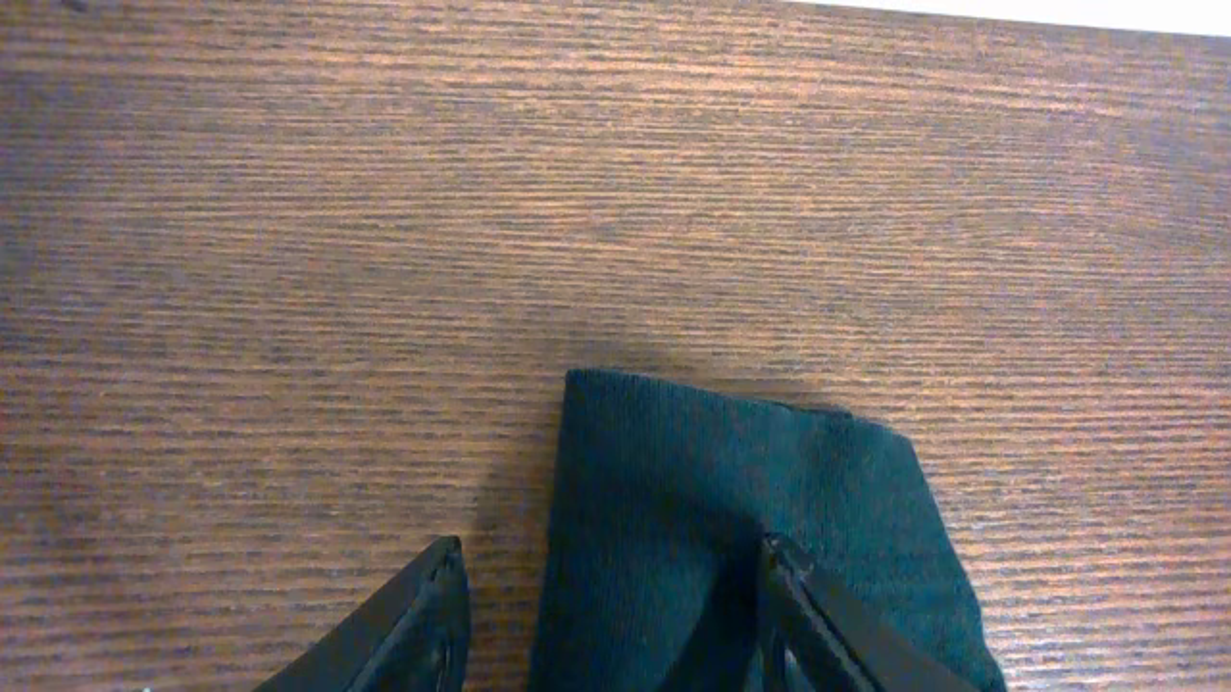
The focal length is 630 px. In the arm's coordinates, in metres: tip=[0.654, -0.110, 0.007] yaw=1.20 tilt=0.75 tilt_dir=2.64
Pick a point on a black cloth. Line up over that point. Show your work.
Black cloth: pixel (731, 539)
Spot straight below the gripper: (607, 566)
Gap right in the image ≈ 0.021 m
Gap up in the image ≈ 0.005 m
Image right, in the arm's axes = (cos(yaw), sin(yaw)) = (cos(1.20), sin(1.20)) = (0.362, 0.932)
Image up, in the arm's axes = (-sin(yaw), cos(yaw)) = (-0.932, 0.362)
Move = gap right × image right + gap up × image up = 0.021 × (0.362, 0.932) + 0.005 × (-0.932, 0.362) = (0.003, 0.021) m
New position = tip + move = (0.654, -0.110) + (0.003, 0.021) = (0.657, -0.089) m
Length of the move = √(0.003² + 0.021²) = 0.021 m
Lined up already (within 0.02 m)? 0.021 ≥ 0.02, so no
